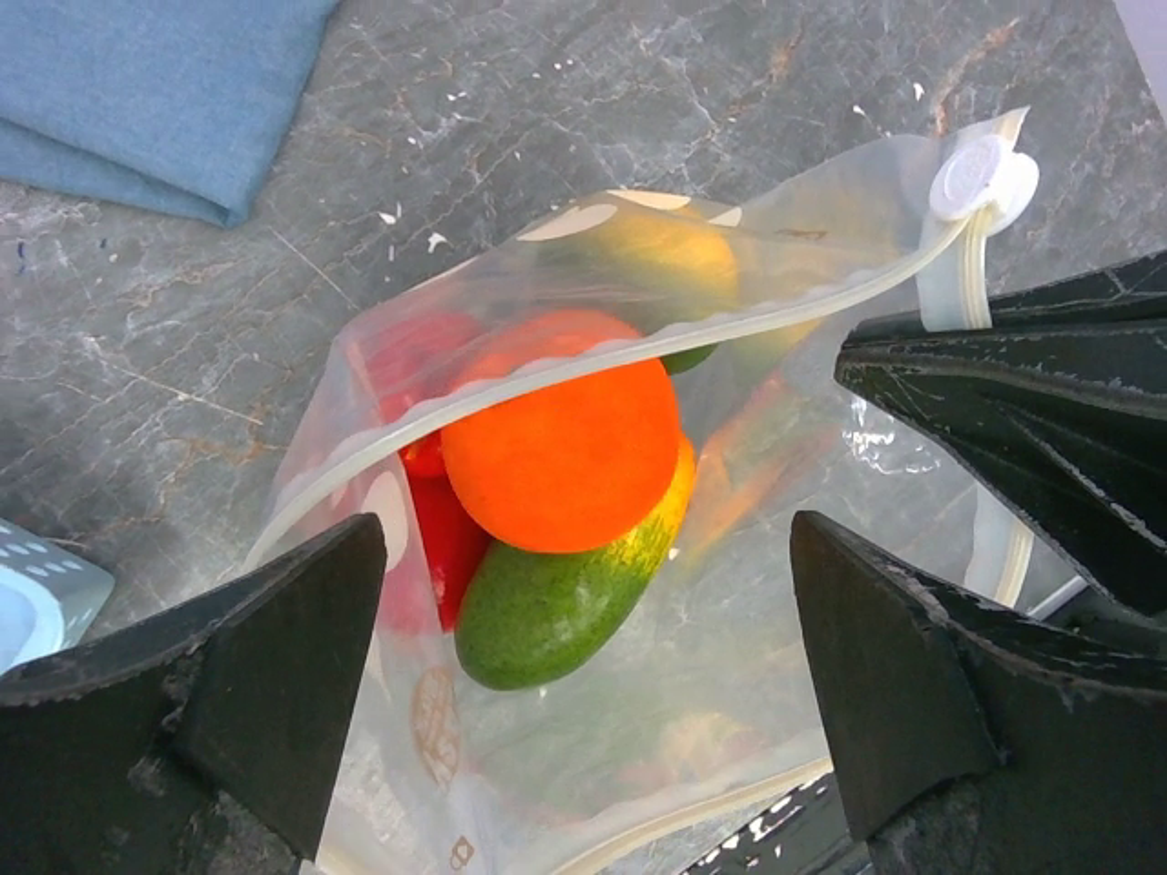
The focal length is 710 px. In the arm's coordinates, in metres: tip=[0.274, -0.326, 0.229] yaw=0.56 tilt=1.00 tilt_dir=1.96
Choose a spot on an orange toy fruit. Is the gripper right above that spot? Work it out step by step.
Orange toy fruit: pixel (560, 465)
Where the gripper would land: (528, 521)
Gap right in the picture ~ 0.009 m
Gap up in the picture ~ 0.017 m
Picture right, in the arm's axes = (cos(yaw), sin(yaw)) = (cos(0.56), sin(0.56)) = (0.847, 0.531)
Picture up, in the arm's axes = (-sin(yaw), cos(yaw)) = (-0.531, 0.847)
Move = gap right * picture right + gap up * picture up = 0.009 * (0.847, 0.531) + 0.017 * (-0.531, 0.847) = (-0.001, 0.019) m
Goal = tip + move = (0.274, -0.326) + (-0.001, 0.019) = (0.273, -0.307) m
Distance to move = sqrt((-0.001)**2 + 0.019**2) = 0.019 m
Lined up (within 0.02 m)? 0.019 < 0.02, so yes
